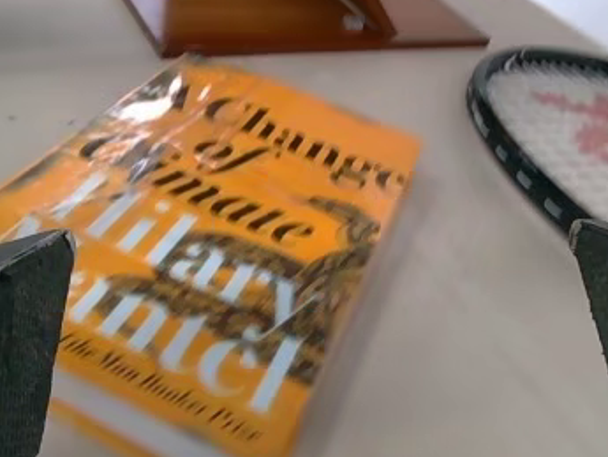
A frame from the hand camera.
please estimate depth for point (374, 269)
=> 13.1 inches
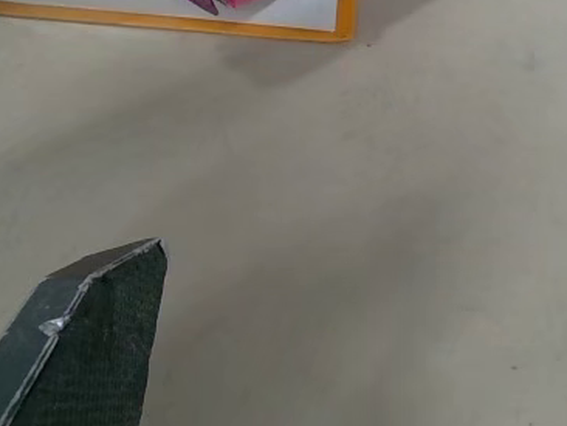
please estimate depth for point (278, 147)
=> 8.5 inches
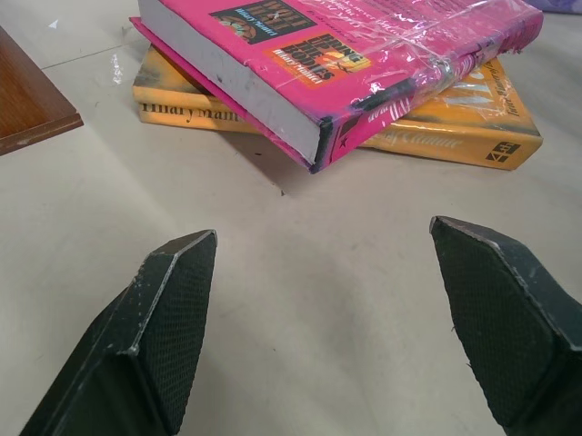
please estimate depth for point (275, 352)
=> 5.5 inches
